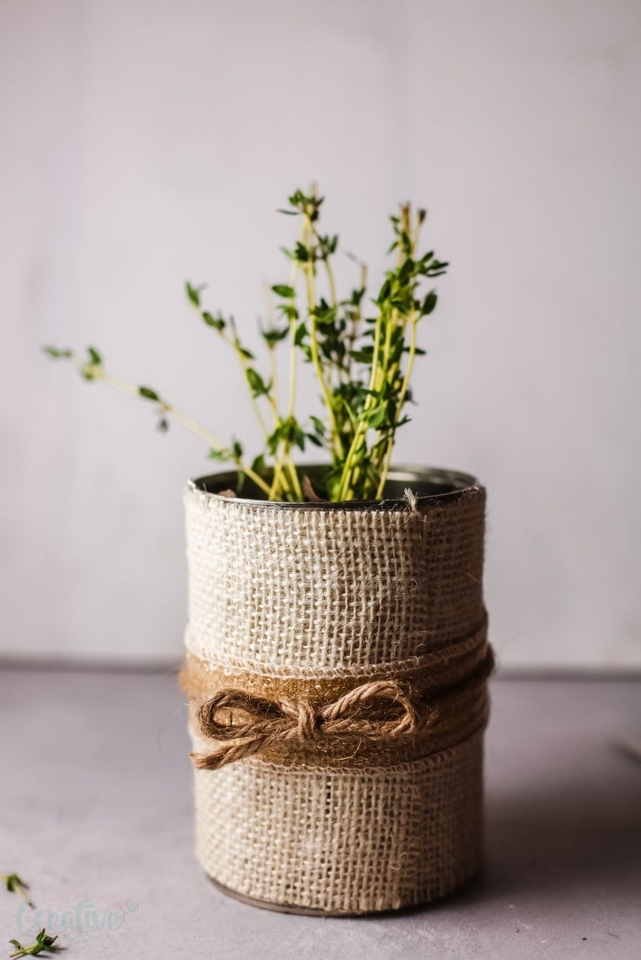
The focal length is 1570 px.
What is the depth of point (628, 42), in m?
0.575
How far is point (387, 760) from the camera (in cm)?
39.6
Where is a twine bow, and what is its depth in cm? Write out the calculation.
Position in the image: (307, 720)
Opposite edges: (201, 732), (434, 711)
Span in the image = sqrt((434 - 201)**2 + (732 - 711)**2) = 234 px
Physical span ~ 5.8 cm
Depth = focal length * physical span / span in the image = 1570 * 5.8 / 234 = 38.9 cm
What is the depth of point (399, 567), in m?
0.392
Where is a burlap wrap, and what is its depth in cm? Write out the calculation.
Position in the image: (319, 654)
Opposite edges: (333, 510), (350, 910)
Span in the image = sqrt((350 - 333)**2 + (910 - 510)**2) = 400 px
Physical span ~ 10.2 cm
Depth = focal length * physical span / span in the image = 1570 * 10.2 / 400 = 40.0 cm
